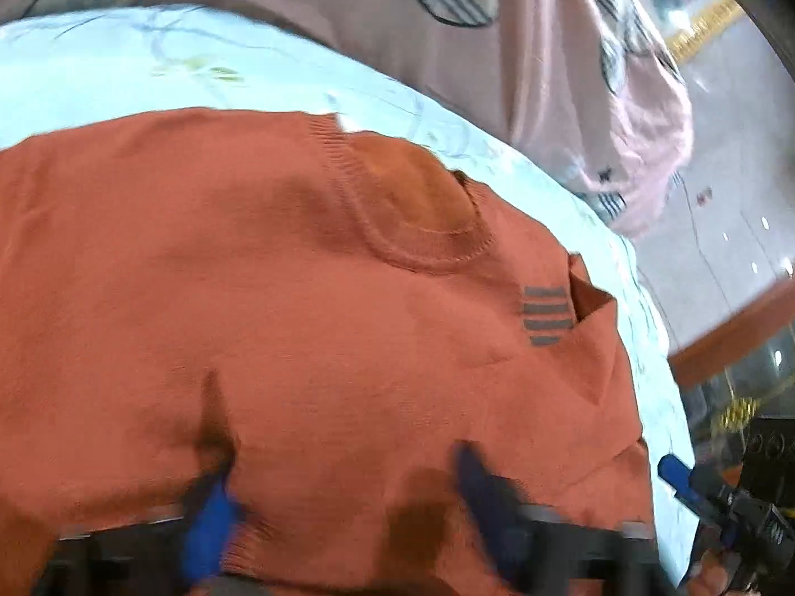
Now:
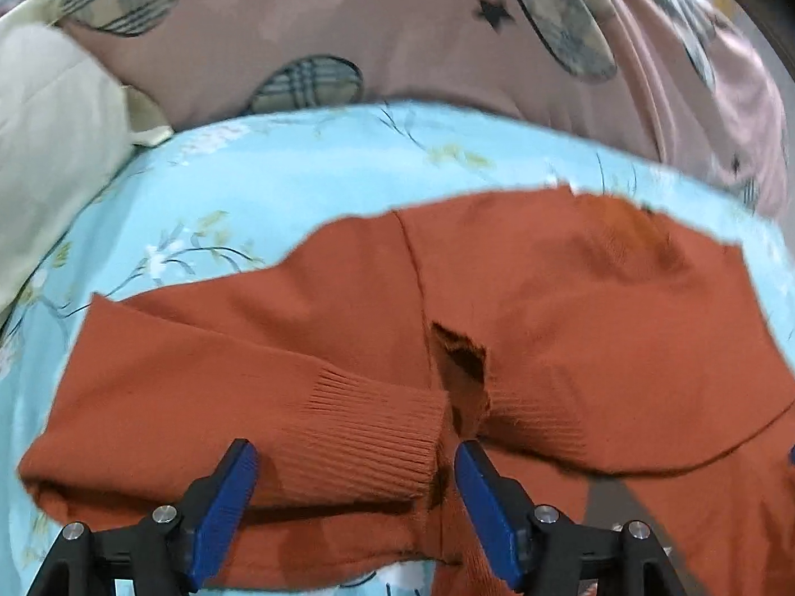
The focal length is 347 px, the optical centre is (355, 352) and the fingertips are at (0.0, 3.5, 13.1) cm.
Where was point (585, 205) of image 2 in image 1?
[354, 144]
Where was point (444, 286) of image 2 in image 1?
[45, 250]
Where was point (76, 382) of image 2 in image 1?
out of view
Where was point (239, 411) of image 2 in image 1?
out of view
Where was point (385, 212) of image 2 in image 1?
[20, 143]
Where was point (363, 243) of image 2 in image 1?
out of view
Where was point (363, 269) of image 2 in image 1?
out of view
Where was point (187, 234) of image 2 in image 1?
out of view
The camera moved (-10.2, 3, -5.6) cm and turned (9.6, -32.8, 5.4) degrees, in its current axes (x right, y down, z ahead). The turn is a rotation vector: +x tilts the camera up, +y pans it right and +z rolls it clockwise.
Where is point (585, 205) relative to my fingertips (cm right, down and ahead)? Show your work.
Same point in image 1: (354, 144)
Lens distortion: too large to triangulate
Depth by eye ≈ 21.5 cm
Right of the camera ≈ 18.5 cm
Down from the camera ≈ -11.9 cm
Offset = (right, down, depth) - fingertips = (18.5, -11.9, 21.5) - (0.0, 3.5, 13.1) = (18.5, -15.4, 8.4) cm
Between the fingers? no
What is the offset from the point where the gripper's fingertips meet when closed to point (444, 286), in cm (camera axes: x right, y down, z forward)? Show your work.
Same point in image 1: (45, 250)
Lens distortion: too large to triangulate
Depth by eye ≈ 18.2 cm
Right of the camera ≈ 4.9 cm
Down from the camera ≈ -3.6 cm
Offset = (right, down, depth) - fingertips = (4.9, -3.6, 18.2) - (0.0, 3.5, 13.1) = (4.9, -7.1, 5.1) cm
Between the fingers? no
